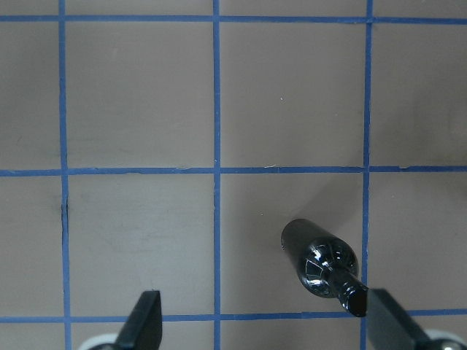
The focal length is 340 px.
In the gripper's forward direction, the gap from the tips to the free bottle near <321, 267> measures 20.8 centimetres.
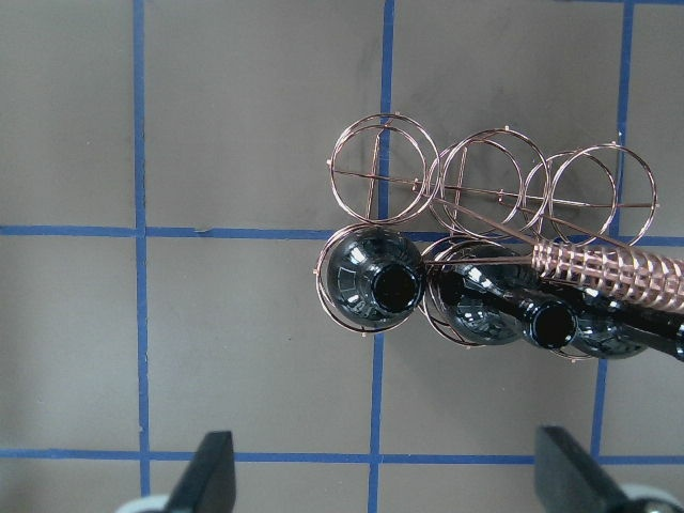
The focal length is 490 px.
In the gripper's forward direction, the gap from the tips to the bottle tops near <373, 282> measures 9.5 centimetres.
